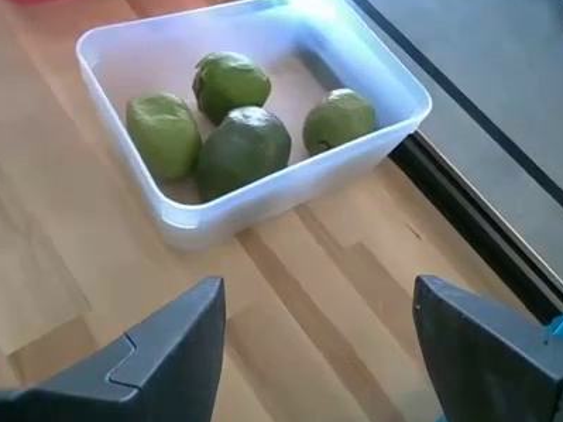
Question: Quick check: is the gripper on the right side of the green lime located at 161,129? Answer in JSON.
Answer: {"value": true}

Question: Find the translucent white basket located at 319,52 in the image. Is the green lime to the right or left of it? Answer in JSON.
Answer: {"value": "left"}

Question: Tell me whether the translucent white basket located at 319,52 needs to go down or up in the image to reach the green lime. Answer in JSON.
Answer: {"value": "down"}

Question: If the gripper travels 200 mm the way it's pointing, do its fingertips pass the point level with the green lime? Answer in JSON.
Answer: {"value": true}

